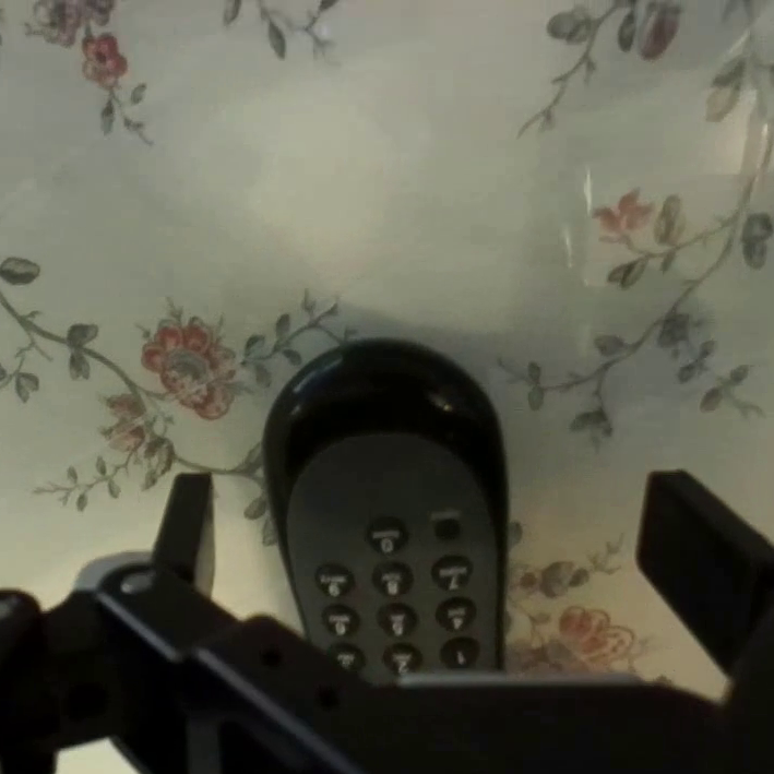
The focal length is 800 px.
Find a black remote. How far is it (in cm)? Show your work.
Location: (382, 429)
Opposite edges: (275, 521), (507, 496)
Size in pixels = sqrt((507 - 275)^2 + (521 - 496)^2) = 233 px
Physical size ≈ 5.0 cm
Depth = focal length * physical size / size in pixels = 800 * 5.0 / 233 = 17.2 cm
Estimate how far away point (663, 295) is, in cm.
16.8
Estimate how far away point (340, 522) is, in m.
0.173
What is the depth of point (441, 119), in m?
0.163
